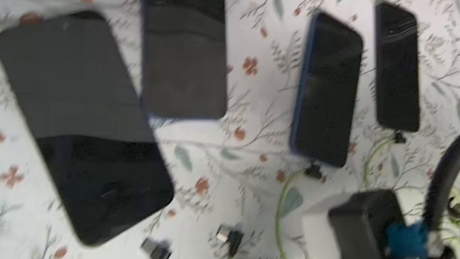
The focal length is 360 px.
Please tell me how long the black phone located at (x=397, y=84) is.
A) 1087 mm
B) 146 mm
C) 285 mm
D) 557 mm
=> B
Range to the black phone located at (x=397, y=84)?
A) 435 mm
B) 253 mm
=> A
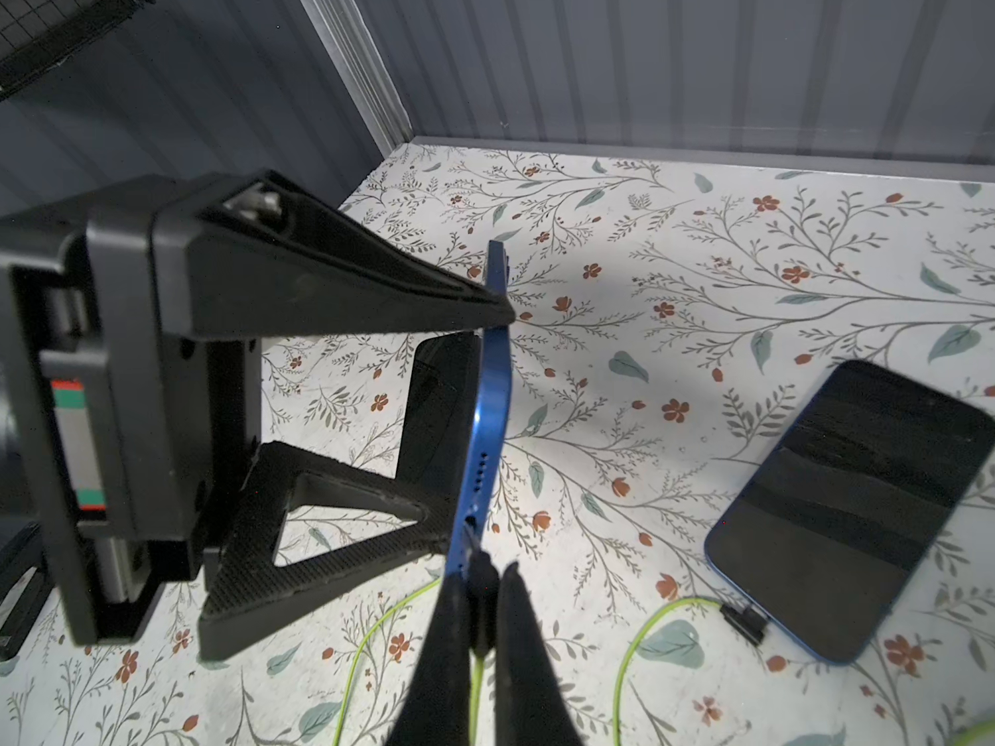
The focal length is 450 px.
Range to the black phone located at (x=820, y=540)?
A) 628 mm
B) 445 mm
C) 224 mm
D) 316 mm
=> C
